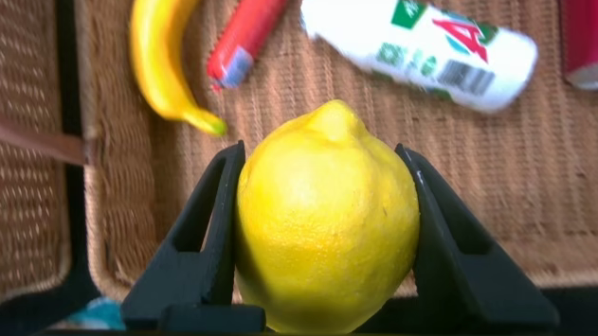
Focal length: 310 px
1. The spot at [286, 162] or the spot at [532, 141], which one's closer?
The spot at [286, 162]
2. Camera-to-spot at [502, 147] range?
22.9 cm
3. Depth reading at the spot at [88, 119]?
18.7 cm
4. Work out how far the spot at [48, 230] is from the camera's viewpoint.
23.2 cm
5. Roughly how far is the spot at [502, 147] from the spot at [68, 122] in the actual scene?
34.9 cm
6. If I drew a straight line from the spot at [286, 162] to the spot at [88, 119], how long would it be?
15.9 cm
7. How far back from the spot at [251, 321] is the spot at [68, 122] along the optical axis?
19.1 cm
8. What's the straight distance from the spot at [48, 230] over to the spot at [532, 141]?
37.1 cm
